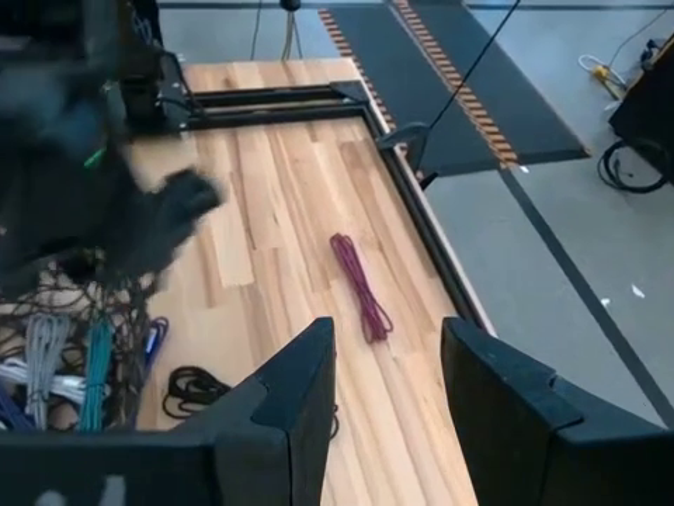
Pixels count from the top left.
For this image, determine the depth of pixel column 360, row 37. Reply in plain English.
Roughly 2.6 m.
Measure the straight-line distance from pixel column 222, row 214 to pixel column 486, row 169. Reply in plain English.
~1.7 m
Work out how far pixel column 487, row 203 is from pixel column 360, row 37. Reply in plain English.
My estimate is 1.3 m.
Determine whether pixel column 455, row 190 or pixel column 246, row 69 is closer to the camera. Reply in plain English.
Looks like pixel column 246, row 69.
